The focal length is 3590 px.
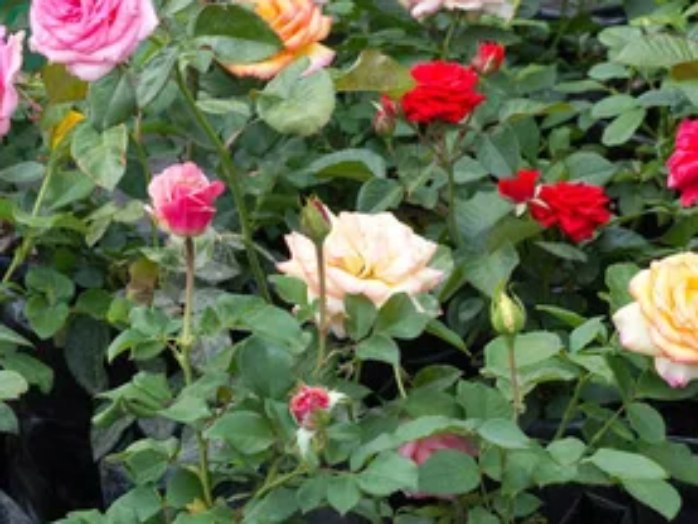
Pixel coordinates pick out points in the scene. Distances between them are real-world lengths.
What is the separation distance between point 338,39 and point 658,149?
0.51 m

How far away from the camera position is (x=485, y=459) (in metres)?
2.86

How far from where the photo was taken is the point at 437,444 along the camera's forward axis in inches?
115

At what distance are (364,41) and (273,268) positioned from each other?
0.42 metres

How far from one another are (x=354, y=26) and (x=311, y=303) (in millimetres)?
1220

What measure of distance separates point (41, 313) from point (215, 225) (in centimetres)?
21

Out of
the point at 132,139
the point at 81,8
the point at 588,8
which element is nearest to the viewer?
the point at 81,8

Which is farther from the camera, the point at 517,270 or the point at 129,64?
the point at 517,270

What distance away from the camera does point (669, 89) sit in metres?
3.71

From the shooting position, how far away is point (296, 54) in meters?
3.31

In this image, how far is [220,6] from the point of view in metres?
2.88

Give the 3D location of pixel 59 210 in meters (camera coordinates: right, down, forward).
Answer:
(-0.29, -0.05, 3.55)

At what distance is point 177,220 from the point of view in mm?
2742

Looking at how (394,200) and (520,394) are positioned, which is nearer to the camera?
(520,394)

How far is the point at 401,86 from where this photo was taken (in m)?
3.05

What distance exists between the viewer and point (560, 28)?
166 inches

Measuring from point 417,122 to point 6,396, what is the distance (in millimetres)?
479

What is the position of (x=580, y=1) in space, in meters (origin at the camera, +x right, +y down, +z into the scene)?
(0.28, -0.32, 4.37)

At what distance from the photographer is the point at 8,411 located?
3158 mm

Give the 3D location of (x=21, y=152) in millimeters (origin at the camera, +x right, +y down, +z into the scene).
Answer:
(-357, -120, 3923)

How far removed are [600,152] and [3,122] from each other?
93cm

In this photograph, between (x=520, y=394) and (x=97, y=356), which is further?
(x=97, y=356)

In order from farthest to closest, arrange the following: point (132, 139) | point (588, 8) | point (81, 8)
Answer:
1. point (588, 8)
2. point (132, 139)
3. point (81, 8)
